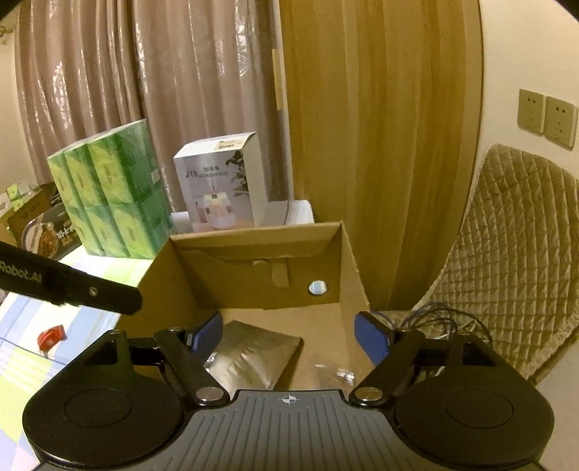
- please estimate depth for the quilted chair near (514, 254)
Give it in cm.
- 40.6 centimetres
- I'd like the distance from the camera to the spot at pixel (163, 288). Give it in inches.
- 11.3 inches
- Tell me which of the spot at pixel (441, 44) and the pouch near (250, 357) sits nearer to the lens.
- the pouch near (250, 357)
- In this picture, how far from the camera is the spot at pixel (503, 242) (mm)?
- 441 millimetres
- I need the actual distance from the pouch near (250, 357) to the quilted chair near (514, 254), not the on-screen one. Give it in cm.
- 52.6 centimetres
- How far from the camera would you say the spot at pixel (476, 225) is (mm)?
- 531 millimetres
